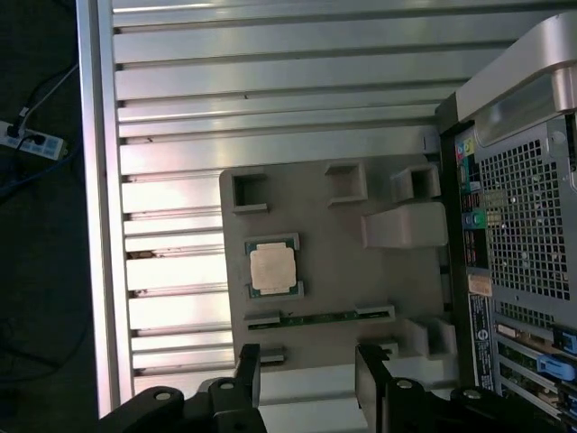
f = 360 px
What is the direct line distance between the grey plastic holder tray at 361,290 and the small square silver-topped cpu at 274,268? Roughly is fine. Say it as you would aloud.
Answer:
Four inches.
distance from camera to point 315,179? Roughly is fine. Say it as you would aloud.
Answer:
Fourteen inches.
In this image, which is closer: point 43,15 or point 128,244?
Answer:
Point 128,244.
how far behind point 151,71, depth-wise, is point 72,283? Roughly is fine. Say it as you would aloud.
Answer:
Thirty inches.
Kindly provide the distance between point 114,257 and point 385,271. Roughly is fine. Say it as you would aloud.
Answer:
Eleven inches.
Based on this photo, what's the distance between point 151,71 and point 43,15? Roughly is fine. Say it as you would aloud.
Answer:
Forty-five inches.
